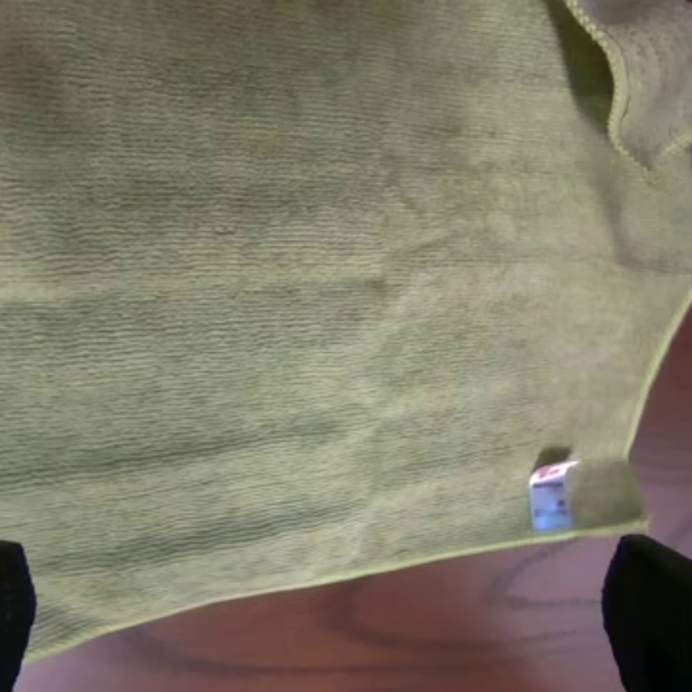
Operator: Give the sideways, vertical and forward/back distances from the fingertips to the cloth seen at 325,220. Give it in mm. Use signs: + is right and down and forward.
Robot: +7, -13, +155
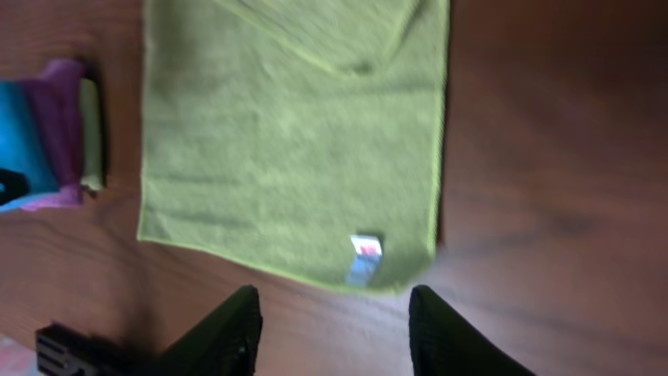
Operator: Give the sideways, vertical and forward/back distances from the fingertips to the purple cloth seen at 52,90. Give it in mm. Count right and down and forward as positive.
Robot: -310, -14, +307
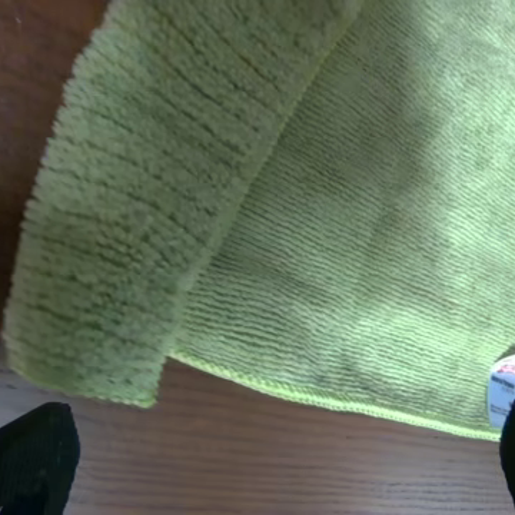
Operator: Give the sideways, vertical and forward/back distances from the fingertips to the cloth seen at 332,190. Give it in mm. Count right and down and forward as positive.
Robot: +18, -23, +81
